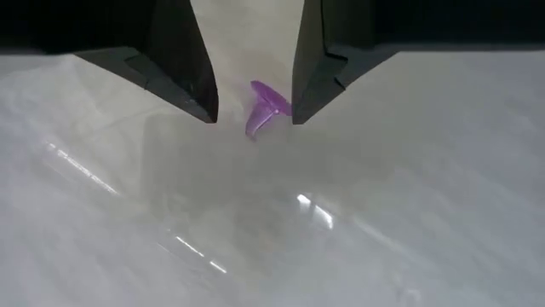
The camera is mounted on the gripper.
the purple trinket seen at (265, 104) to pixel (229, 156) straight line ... 2.8 centimeters.
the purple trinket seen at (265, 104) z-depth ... 12.2 centimeters.
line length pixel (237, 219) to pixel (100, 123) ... 7.4 centimeters.
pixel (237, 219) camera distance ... 11.0 centimeters.
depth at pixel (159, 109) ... 12.1 centimeters.
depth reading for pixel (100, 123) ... 12.0 centimeters.
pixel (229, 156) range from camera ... 11.6 centimeters.
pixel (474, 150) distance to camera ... 11.6 centimeters.
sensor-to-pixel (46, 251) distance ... 10.8 centimeters.
